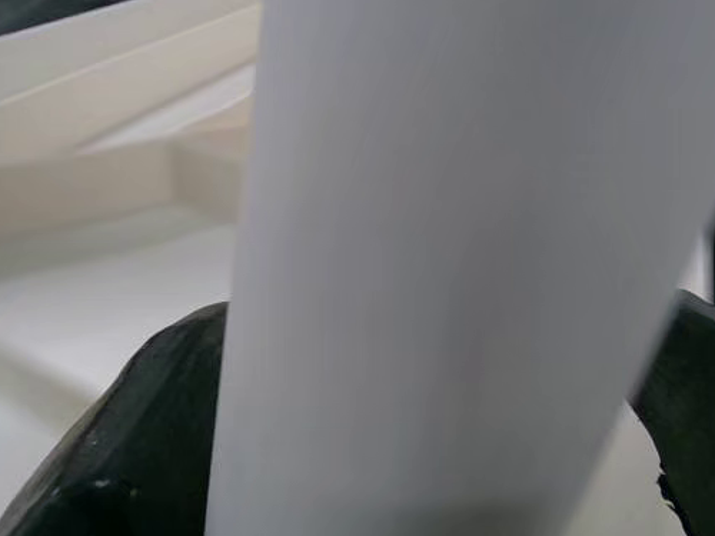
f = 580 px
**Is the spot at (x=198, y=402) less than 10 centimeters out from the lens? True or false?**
True

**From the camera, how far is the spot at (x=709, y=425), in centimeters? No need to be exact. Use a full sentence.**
Along the camera's viewing axis, the spot at (x=709, y=425) is 7 centimeters out.

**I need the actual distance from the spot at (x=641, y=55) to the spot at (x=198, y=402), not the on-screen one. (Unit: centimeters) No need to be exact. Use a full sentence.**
The spot at (x=198, y=402) lies at a distance from the spot at (x=641, y=55) of about 5 centimeters.

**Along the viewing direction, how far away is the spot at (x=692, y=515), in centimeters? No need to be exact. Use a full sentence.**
The spot at (x=692, y=515) has a depth from the camera of 7 centimeters.

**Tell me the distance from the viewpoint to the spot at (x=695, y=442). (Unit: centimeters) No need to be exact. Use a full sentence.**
Seen from the camera, the spot at (x=695, y=442) lies at a depth of 7 centimeters.

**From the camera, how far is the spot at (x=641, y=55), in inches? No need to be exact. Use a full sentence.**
The camera is separated from the spot at (x=641, y=55) by 2 inches.

